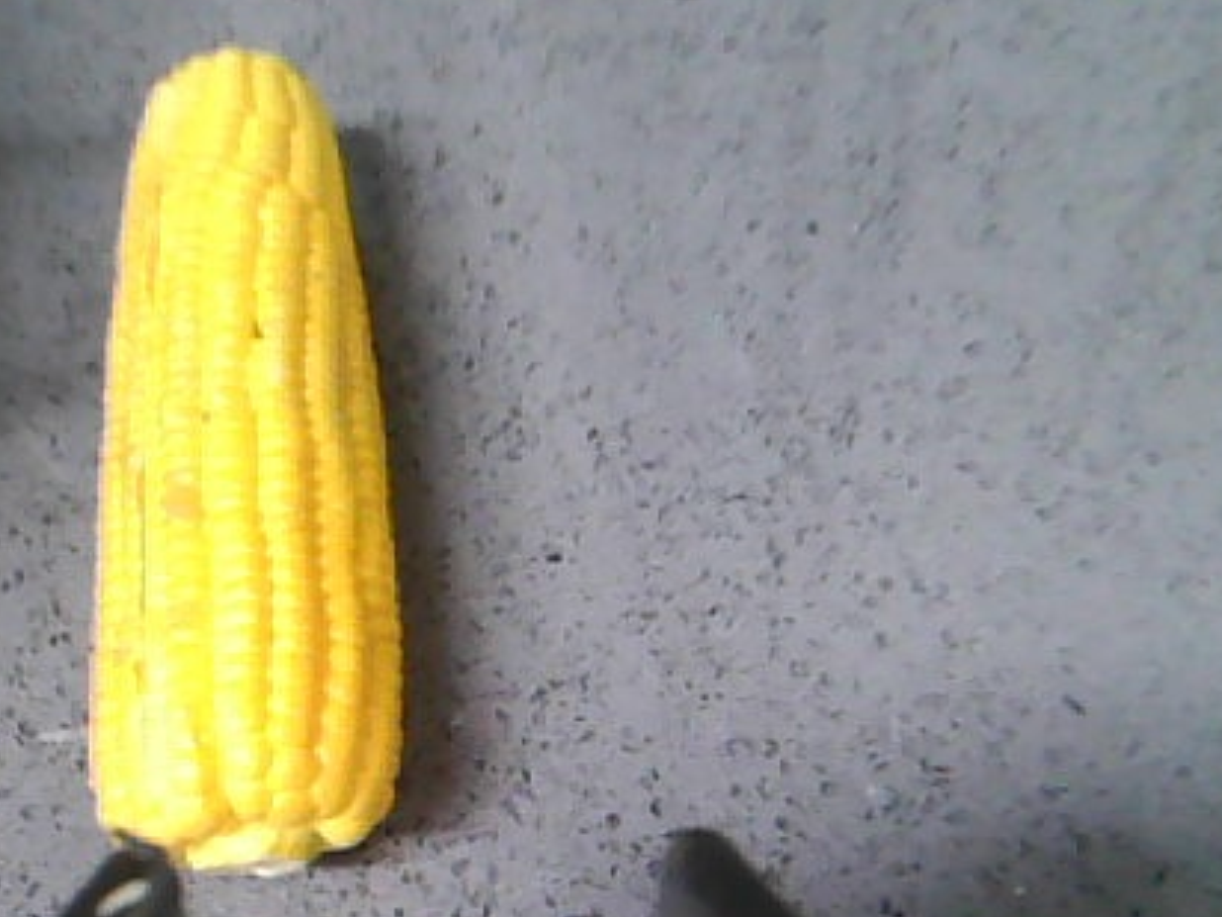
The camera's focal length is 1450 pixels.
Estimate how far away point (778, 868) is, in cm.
24.0
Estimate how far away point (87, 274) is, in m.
0.32
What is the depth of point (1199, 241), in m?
0.28
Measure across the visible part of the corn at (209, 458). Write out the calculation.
Physical span ≈ 4.8 cm
Endpoints: (102, 458), (384, 458)
Apparent span = 384 - 102 = 282 px
